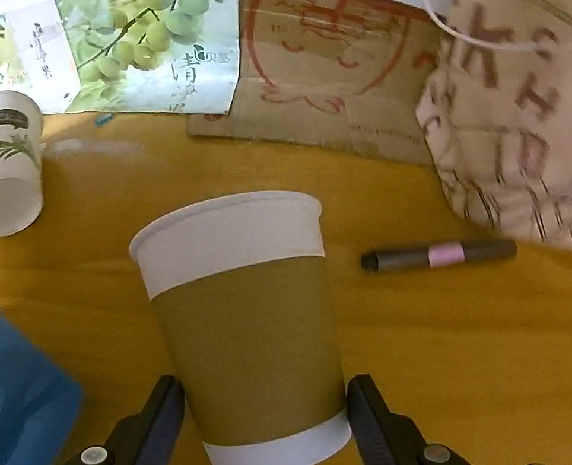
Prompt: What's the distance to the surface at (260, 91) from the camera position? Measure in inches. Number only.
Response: 11.5

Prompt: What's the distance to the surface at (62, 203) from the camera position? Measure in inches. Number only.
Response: 8.2

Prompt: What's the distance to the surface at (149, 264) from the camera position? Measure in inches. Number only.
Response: 3.9

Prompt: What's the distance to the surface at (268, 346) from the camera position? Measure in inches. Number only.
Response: 3.5

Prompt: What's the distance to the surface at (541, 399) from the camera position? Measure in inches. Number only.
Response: 6.2

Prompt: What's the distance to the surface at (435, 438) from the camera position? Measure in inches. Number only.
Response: 5.7

